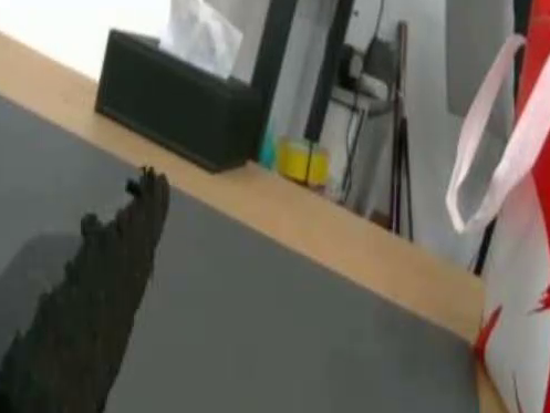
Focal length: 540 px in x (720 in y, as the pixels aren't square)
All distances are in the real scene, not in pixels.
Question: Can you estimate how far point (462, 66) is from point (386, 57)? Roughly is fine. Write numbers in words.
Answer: Seventy-eight centimetres.

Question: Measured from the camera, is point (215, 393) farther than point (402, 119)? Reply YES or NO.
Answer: NO.

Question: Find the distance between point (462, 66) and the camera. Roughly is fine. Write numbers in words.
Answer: One hundred ninety-three centimetres.

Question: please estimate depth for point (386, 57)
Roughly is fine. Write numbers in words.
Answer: Two hundred sixty-eight centimetres.

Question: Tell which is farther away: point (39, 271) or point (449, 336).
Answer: Point (449, 336).

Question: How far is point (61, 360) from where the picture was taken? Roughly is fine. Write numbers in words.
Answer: Nine centimetres.

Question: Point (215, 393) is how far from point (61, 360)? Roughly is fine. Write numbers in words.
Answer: Twenty-nine centimetres.

